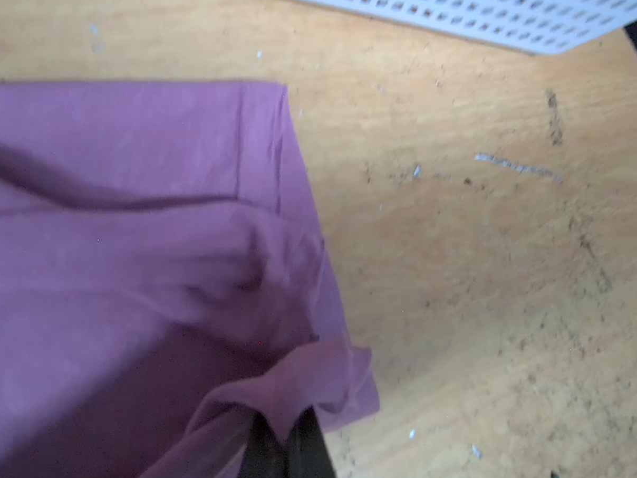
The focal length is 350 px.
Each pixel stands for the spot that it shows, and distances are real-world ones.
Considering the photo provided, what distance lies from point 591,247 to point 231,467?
0.832 ft

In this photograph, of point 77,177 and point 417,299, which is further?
point 417,299

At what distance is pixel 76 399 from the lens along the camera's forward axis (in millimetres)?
135

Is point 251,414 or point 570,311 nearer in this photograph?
point 251,414

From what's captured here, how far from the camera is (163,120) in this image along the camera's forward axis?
16.8 cm

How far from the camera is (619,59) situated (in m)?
0.324

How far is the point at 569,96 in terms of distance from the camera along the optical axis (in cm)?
29.1

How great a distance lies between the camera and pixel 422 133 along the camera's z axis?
0.234 m

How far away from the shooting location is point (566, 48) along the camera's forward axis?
272 millimetres

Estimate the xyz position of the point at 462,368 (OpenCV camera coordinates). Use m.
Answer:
(0.073, 0.063, 0.202)

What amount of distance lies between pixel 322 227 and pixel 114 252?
0.340 ft

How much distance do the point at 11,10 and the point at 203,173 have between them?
13.4 cm

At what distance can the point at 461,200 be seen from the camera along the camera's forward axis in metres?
0.231

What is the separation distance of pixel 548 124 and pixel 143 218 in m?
0.280

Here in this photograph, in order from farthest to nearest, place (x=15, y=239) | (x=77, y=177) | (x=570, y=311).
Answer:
(x=570, y=311) → (x=77, y=177) → (x=15, y=239)

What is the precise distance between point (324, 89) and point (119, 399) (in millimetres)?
187

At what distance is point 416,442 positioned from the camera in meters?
0.184

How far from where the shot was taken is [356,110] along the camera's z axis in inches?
8.72

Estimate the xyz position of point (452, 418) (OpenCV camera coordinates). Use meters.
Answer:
(0.065, 0.083, 0.194)

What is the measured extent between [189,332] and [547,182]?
24.5 cm

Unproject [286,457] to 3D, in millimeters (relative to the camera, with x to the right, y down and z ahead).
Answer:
(-8, 44, 80)

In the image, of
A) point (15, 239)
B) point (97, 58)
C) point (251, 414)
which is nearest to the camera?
point (251, 414)

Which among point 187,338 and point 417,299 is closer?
point 187,338
